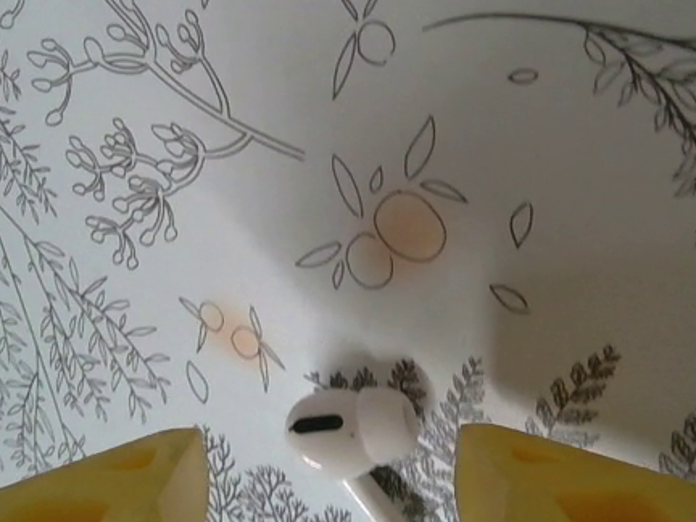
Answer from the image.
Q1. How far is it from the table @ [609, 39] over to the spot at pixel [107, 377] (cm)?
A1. ~12.6 cm

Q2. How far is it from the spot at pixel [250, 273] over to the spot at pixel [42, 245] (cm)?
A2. ~5.8 cm

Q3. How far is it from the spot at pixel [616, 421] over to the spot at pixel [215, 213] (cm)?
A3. ~7.8 cm

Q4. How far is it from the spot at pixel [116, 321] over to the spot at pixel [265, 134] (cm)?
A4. ~6.0 cm

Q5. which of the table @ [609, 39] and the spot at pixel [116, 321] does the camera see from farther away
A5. the spot at pixel [116, 321]

